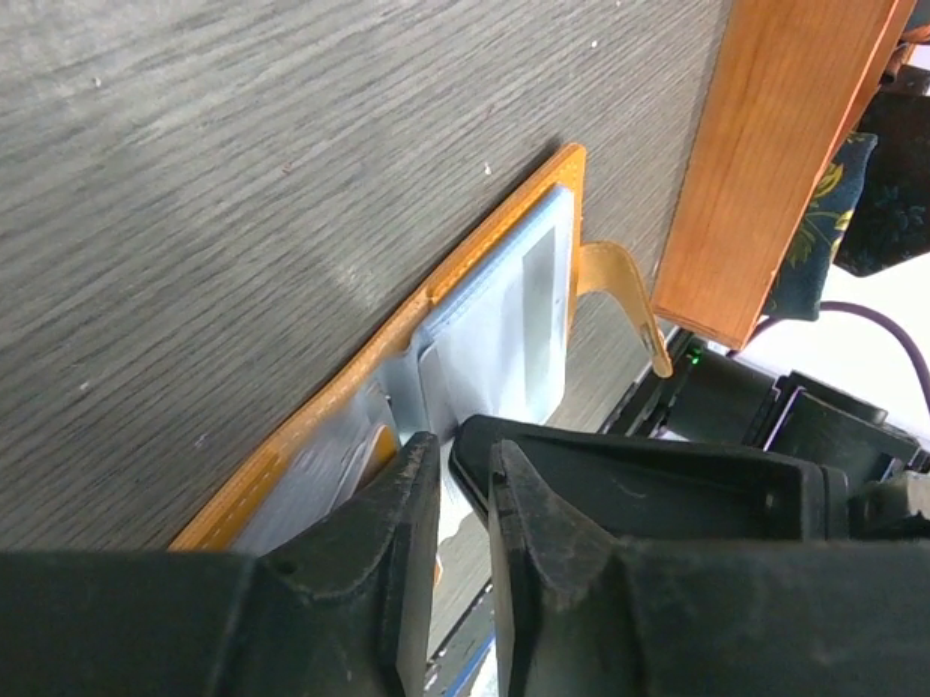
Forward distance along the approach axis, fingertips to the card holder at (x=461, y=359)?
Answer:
0.5 in.
